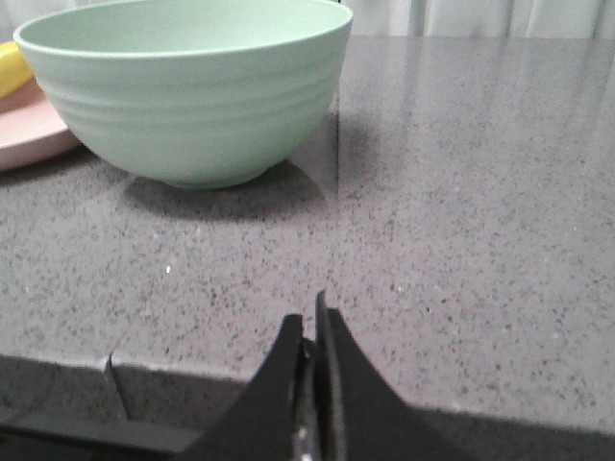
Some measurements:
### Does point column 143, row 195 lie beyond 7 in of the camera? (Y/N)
Y

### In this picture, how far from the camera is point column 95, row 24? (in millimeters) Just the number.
340

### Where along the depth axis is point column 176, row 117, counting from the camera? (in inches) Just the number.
9.1

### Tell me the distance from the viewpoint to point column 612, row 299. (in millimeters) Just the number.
212

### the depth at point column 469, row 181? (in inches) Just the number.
12.2

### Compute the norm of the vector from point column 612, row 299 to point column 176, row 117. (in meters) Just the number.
0.218

